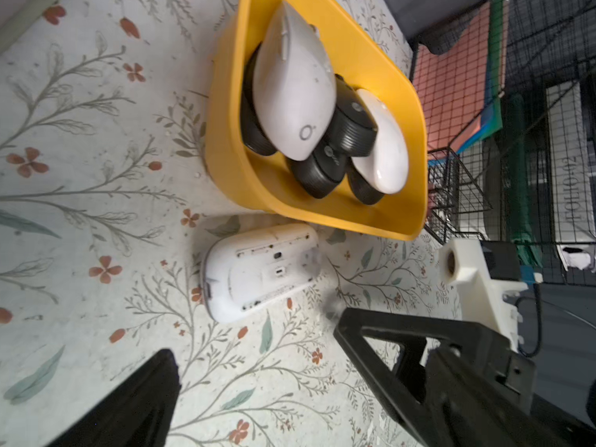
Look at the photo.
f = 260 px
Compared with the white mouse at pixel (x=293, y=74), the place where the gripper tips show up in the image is lower.
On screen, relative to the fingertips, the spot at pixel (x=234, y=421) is lower.
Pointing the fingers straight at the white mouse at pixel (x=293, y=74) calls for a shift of 0.4 cm left and 8.5 cm up.
